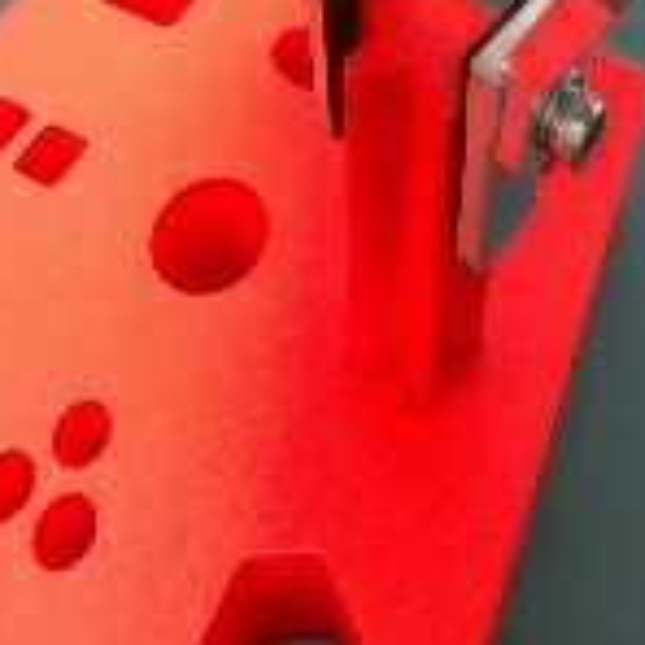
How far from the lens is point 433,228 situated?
0.14m

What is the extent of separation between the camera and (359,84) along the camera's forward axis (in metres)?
0.13

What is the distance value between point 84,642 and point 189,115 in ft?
0.43

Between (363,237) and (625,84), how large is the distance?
130 mm

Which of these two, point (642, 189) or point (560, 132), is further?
point (642, 189)

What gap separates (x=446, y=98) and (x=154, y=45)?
159 millimetres

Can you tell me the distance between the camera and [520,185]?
123 millimetres

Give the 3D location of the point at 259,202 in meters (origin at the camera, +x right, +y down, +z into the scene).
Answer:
(-0.019, -0.028, 0.214)

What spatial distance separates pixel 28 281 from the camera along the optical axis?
20.5cm

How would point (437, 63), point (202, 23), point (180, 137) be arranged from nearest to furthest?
point (437, 63)
point (180, 137)
point (202, 23)

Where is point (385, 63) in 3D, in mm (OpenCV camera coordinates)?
(12, -37, 127)

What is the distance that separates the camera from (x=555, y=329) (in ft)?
0.60

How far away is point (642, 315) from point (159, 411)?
0.567 ft

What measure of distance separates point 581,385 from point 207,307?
13.0 cm

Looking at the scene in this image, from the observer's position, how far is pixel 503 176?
0.392 ft

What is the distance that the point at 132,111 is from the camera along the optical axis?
0.770 feet

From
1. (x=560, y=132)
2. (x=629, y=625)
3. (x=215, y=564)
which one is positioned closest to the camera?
(x=560, y=132)

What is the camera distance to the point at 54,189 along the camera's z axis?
0.22 m

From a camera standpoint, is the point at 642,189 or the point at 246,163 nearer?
the point at 246,163

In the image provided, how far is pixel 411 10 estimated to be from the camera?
132mm

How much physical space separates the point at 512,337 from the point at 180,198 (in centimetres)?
10.7

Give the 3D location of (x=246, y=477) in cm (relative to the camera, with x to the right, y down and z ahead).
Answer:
(-1.8, 2.9, 17.1)

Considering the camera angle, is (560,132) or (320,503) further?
(320,503)
